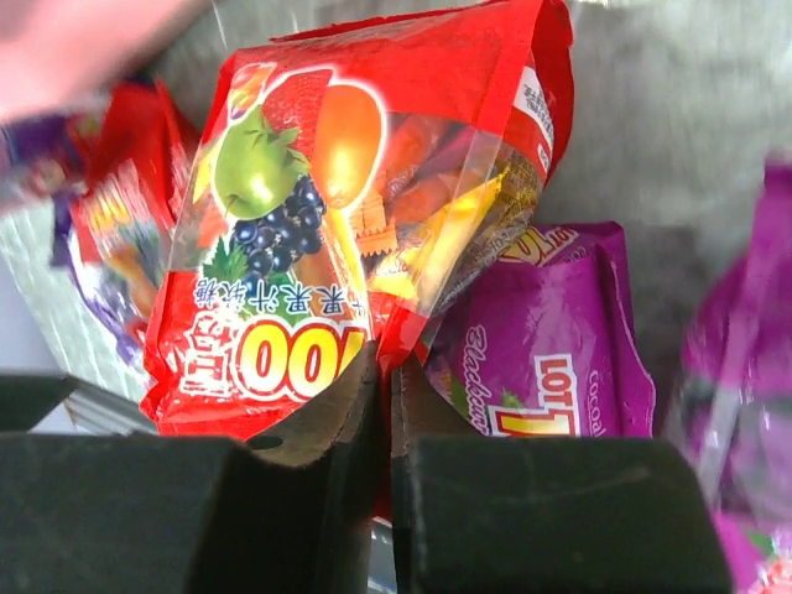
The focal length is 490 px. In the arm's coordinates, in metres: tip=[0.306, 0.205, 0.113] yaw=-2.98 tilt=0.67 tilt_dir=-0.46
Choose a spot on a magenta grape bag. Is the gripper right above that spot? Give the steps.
Magenta grape bag: pixel (567, 337)
Going straight down, the gripper lands at: (514, 245)
Error right in the image: about 0.042 m
Error up in the image: about -0.003 m
Image right, in the arm's axes = (cos(yaw), sin(yaw)) = (cos(-2.98), sin(-2.98)) = (-0.987, -0.161)
Image up, in the arm's axes = (-sin(yaw), cos(yaw)) = (0.161, -0.987)
Move = error right * image right + error up * image up = 0.042 * (-0.987, -0.161) + (-0.003) * (0.161, -0.987) = (-0.042, -0.004) m
Target = tip + move = (0.306, 0.205) + (-0.042, -0.004) = (0.264, 0.201) m
Length of the move = sqrt((-0.042)^2 + (-0.004)^2) = 0.042 m
Lined up (within 0.02 m)? 0.042 >= 0.02, so no
